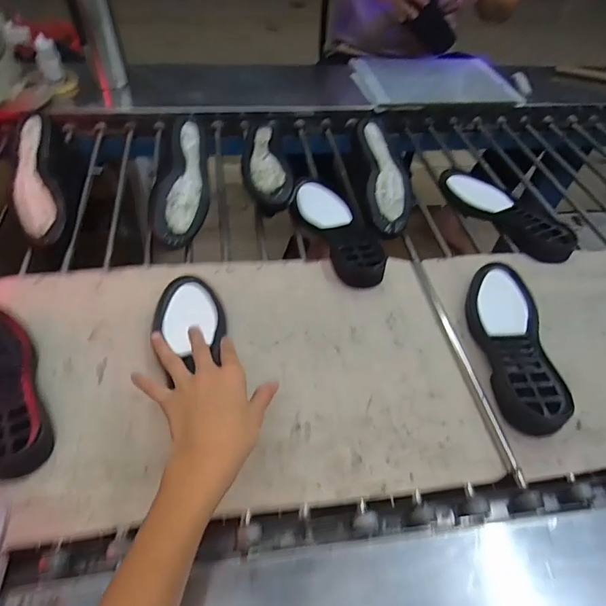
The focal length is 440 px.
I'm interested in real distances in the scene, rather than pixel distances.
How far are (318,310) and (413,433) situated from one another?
0.20 meters

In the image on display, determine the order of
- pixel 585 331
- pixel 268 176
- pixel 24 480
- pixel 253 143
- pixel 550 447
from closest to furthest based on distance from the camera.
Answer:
1. pixel 24 480
2. pixel 550 447
3. pixel 585 331
4. pixel 268 176
5. pixel 253 143

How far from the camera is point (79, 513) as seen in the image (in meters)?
0.42

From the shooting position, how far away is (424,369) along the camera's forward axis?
1.820 feet

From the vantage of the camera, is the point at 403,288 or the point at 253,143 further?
the point at 253,143

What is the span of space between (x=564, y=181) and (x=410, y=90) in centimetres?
44.3

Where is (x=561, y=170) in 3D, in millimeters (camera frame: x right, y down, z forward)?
(502, -258, 864)

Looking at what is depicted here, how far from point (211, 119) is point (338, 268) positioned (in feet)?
1.70

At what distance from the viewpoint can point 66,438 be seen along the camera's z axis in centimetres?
48.0

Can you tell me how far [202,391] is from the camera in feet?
1.28

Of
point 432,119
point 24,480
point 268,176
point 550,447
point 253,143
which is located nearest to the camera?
point 24,480

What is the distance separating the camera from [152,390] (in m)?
0.41

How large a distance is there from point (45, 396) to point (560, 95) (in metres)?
1.25

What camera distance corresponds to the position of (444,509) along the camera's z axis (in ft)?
1.53

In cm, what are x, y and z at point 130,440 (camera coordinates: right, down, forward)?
(-18.9, 15.0, 48.5)

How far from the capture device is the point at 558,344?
1.902ft

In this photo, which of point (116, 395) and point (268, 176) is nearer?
point (116, 395)

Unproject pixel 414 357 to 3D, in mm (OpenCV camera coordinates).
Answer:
(141, 69, 565)

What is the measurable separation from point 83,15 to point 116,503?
35.30 inches

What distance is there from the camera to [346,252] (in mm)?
652

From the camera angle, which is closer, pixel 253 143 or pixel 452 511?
pixel 452 511

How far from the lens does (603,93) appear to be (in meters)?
1.02

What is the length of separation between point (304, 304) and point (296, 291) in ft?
0.08
